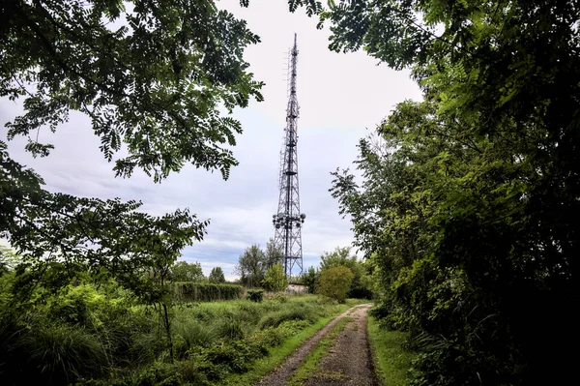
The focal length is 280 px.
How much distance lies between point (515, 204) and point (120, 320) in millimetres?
9415

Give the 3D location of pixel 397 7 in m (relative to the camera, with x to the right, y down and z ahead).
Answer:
(1.09, -1.88, 2.88)

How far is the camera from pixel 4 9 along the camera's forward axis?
237 centimetres

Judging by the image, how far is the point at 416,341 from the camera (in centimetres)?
768

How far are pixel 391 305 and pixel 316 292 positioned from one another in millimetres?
23495

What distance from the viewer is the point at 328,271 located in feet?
92.2

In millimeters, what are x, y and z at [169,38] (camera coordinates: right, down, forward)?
(-1231, -1583, 2900)

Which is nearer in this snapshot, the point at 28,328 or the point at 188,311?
the point at 28,328

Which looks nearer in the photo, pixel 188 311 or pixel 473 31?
pixel 473 31

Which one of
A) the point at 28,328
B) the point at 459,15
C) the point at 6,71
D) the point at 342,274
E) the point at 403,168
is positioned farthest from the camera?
the point at 342,274

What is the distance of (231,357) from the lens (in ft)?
23.9

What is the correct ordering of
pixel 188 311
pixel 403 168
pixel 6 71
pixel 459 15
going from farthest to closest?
pixel 188 311, pixel 403 168, pixel 6 71, pixel 459 15

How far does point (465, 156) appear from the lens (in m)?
6.13

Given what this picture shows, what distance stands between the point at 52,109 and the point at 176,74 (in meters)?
1.81

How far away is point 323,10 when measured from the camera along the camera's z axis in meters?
3.14

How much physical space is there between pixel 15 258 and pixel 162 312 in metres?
3.07

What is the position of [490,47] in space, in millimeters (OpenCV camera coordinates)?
(2000, -1446, 2826)

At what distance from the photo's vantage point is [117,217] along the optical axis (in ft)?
10.4

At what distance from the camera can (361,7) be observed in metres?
2.86

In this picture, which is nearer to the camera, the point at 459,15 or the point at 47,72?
the point at 459,15

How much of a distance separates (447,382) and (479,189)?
3.20m

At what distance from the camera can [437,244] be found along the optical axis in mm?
2949

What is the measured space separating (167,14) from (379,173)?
27.9ft
